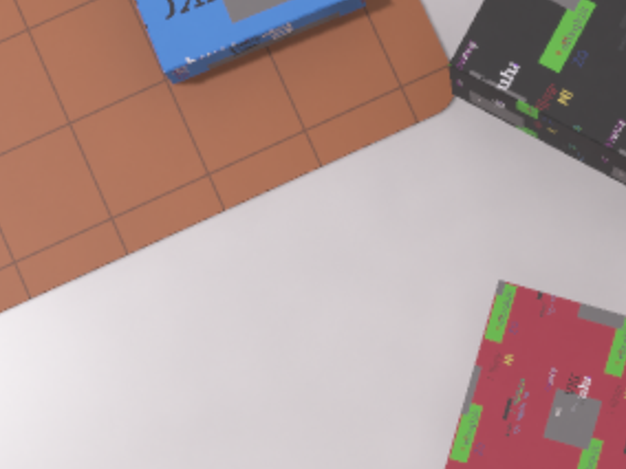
Question: Depth estimate for the point at (157, 346), please.
Answer: 99.3cm

Question: What distance is the point at (84, 432) from the camera at?
Answer: 99.1cm

Question: Quick check: how far is the point at (157, 346) from the point at (618, 384)?
Answer: 19.0cm

